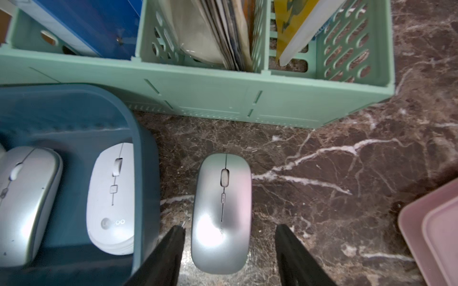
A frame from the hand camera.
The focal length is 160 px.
Prompt: Could you estimate how far the slim silver-grey mouse seen at (x=221, y=217) is from the fingertips of the gripper?
Response: 57 millimetres.

Prompt: does the gripper need to shift right to line up with the rounded white mouse seen at (x=110, y=209)
Answer yes or no.
Response: No.

